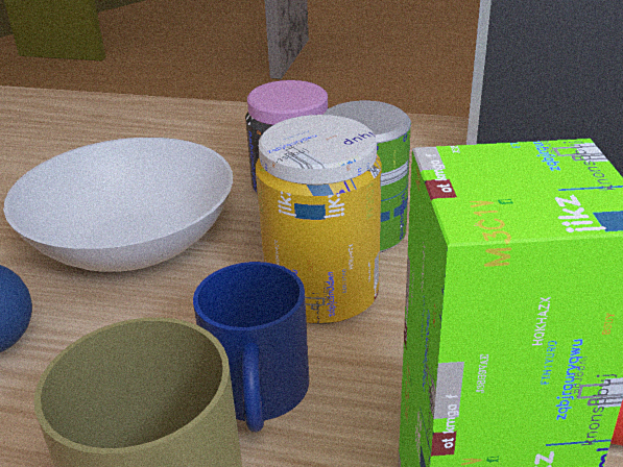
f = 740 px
the mug near 264,344 depth (inches): 17
camera depth of the bowl near 120,202 (inches): 27
farther item, the jar near 322,211 vs the point at 140,345: jar near 322,211
depth of the point at 401,217 (inches): 24
the point at 591,103 distance from lens (inches): 25
the point at 513,276 depth from viewpoint (inches): 9
far object the point at 595,223 vs the point at 114,382: point at 114,382
